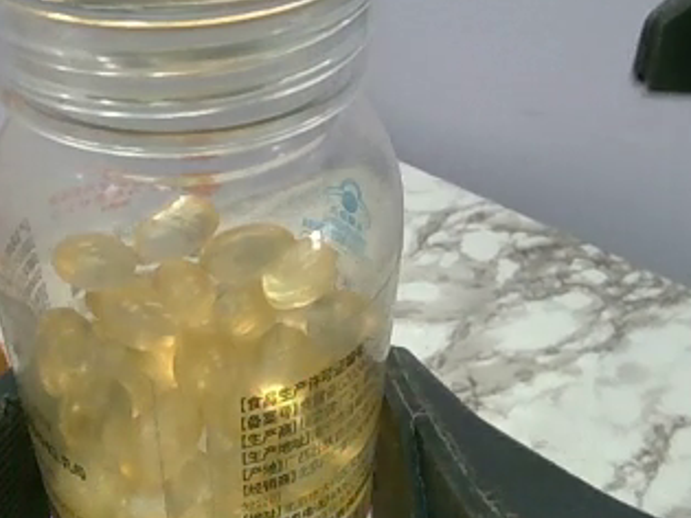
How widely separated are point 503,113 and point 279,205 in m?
0.81

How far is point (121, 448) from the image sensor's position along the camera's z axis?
95 mm

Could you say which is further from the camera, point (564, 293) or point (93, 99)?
point (564, 293)

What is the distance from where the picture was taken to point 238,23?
7.0 cm

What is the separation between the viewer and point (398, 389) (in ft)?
0.40

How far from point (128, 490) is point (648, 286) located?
70.0 cm

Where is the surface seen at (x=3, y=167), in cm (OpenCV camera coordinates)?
(-3.6, -1.0, 8.8)

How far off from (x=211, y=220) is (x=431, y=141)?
87.4 cm

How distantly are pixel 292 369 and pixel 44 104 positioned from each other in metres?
0.04

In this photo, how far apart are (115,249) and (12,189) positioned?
14 millimetres

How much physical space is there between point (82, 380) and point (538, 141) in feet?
2.60

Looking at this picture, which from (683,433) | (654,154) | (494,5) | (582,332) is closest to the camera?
(683,433)

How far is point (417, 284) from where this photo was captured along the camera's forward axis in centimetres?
72.7

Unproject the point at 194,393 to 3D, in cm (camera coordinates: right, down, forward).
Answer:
(-1.6, 1.4, 9.0)

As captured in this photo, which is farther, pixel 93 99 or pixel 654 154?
pixel 654 154

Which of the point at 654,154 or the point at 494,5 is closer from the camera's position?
the point at 654,154

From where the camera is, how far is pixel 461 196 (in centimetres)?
86.0

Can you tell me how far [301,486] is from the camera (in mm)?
105

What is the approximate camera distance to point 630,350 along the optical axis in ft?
2.19

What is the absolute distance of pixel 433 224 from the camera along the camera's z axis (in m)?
0.81

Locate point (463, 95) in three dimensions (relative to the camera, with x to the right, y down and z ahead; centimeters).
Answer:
(11.8, -16.6, 88.8)

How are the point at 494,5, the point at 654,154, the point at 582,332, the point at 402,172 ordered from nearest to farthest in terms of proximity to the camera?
the point at 582,332
the point at 654,154
the point at 494,5
the point at 402,172

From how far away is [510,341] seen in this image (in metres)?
0.67
